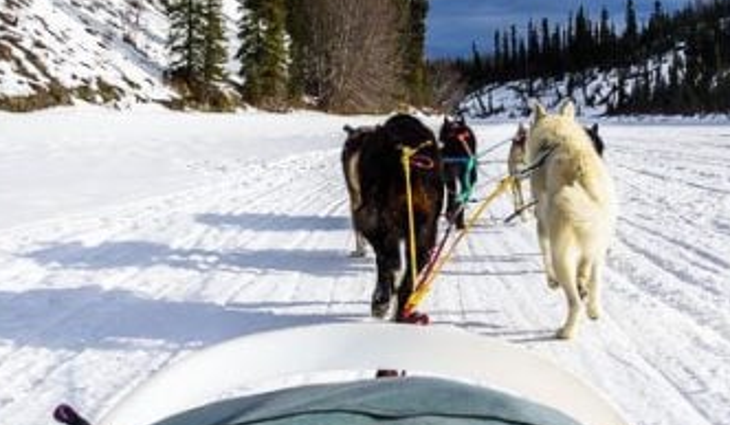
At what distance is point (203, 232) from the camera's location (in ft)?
35.0

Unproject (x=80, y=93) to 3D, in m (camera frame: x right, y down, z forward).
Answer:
(-12.39, -5.12, 41.12)

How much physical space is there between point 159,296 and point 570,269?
335 cm

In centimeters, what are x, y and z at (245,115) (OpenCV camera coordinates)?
(-566, -457, 4435)

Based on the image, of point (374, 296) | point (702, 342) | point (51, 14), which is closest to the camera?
point (702, 342)

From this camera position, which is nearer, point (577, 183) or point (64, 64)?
point (577, 183)

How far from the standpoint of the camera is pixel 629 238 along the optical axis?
9.91m

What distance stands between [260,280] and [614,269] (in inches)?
127

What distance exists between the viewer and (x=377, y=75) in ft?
214

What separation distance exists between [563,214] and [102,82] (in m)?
40.6

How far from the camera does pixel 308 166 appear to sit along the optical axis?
2123 cm

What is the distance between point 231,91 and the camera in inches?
2146

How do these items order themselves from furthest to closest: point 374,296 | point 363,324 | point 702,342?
point 374,296 → point 702,342 → point 363,324

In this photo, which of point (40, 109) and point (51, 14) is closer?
point (40, 109)

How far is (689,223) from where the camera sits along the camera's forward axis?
10913 millimetres

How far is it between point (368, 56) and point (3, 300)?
58.2 meters

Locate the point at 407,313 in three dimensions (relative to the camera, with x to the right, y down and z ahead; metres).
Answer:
(0.20, 0.46, 3.99)

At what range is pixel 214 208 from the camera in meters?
13.0

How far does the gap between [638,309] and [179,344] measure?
3300mm

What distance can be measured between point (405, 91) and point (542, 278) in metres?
66.5

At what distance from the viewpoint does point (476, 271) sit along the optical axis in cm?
838

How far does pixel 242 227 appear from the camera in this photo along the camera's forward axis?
11.2m

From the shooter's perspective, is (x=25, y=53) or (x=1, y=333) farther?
(x=25, y=53)
